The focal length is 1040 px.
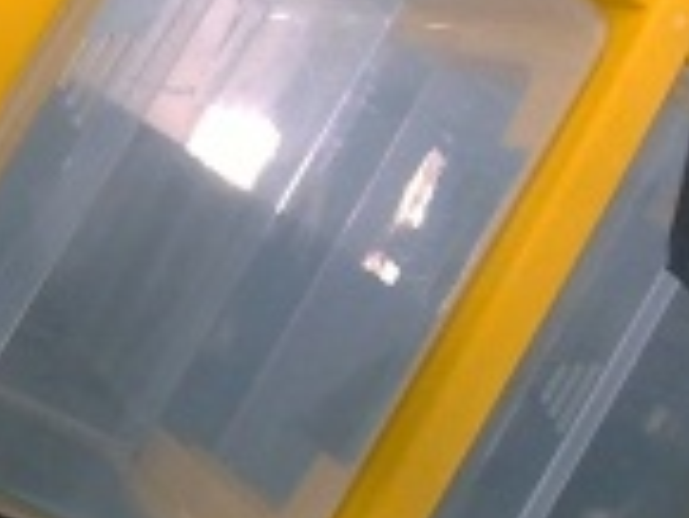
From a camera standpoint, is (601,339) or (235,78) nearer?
(235,78)

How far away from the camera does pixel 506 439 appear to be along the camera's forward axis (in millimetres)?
176

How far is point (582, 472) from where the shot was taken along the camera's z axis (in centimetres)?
19.7

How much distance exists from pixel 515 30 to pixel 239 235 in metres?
0.06

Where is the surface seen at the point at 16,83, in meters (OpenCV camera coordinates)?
(-0.040, -0.021, 0.121)

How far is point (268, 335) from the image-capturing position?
0.15 m

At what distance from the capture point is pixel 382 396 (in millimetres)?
167

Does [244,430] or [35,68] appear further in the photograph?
[244,430]

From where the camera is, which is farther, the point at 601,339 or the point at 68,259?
the point at 601,339

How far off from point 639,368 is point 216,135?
0.321 feet

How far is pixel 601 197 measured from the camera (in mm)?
175

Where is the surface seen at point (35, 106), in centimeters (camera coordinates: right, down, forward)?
(-3.8, -1.9, 12.3)

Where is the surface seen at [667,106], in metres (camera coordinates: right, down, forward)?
(0.053, -0.026, 0.178)

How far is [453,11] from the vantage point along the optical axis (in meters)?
0.16

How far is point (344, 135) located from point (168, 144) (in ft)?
0.09

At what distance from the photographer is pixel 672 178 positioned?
181mm

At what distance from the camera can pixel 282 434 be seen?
0.521ft

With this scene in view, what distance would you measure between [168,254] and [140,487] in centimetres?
3.4

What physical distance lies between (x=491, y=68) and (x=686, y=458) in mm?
95

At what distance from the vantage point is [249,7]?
5.59 inches

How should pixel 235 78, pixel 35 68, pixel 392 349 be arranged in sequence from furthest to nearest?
1. pixel 392 349
2. pixel 235 78
3. pixel 35 68

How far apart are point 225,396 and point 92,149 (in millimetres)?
43

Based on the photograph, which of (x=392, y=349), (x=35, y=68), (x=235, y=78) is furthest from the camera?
(x=392, y=349)
